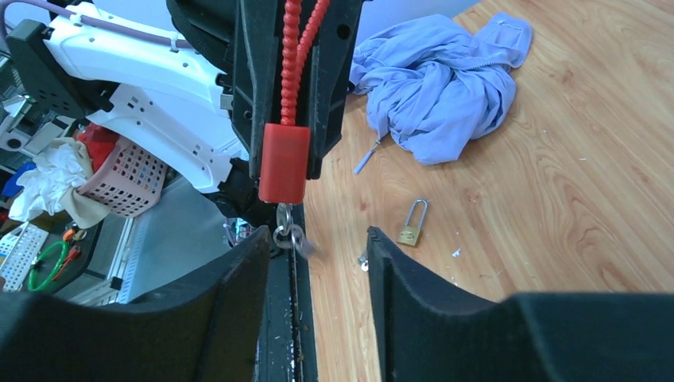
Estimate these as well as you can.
spatial distance the surface at (338, 327) to the surface at (168, 60) (centimeters):
38.7
spatial distance the surface at (364, 82) to the surface at (403, 310) (centimeters):
63.0
spatial distance the surface at (81, 110) to the surface at (371, 133) (centimeters):
44.4
distance from camera to the surface at (168, 60) (centimeters):
32.8
camera-to-surface at (338, 327) distance (centimeters):
47.5
depth reading for the surface at (443, 122) (centimeters):
48.4
closer one (the surface at (403, 310), the surface at (364, 82)):
surface at (403, 310)
